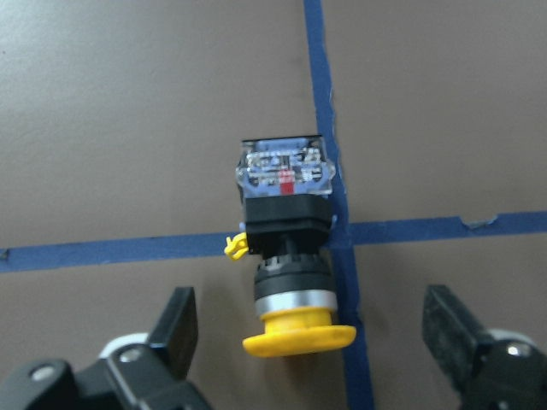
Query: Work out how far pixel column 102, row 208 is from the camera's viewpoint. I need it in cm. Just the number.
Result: 17.2
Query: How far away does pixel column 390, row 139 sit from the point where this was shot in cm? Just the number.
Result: 18.8
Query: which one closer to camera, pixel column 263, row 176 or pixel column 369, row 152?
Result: pixel column 263, row 176
